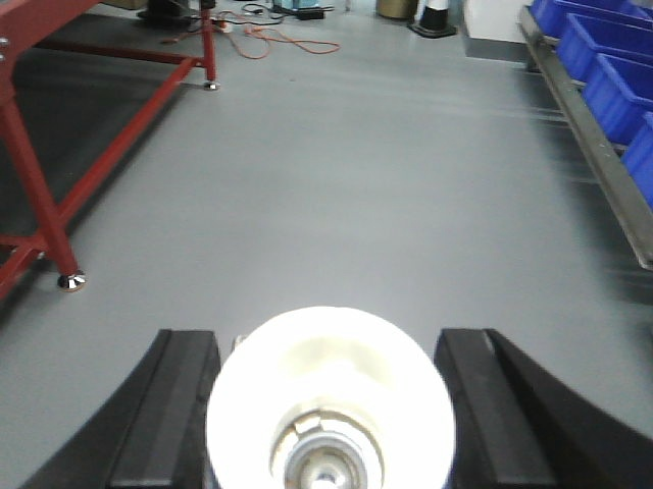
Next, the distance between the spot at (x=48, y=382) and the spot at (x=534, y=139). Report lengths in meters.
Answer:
around 2.1 m
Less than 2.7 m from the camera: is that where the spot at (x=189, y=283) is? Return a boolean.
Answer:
true
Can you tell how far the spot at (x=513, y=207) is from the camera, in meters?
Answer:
around 1.9 m
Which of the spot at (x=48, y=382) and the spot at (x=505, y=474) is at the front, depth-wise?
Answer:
the spot at (x=505, y=474)
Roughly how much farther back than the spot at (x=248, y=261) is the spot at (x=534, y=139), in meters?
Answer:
around 0.7 m
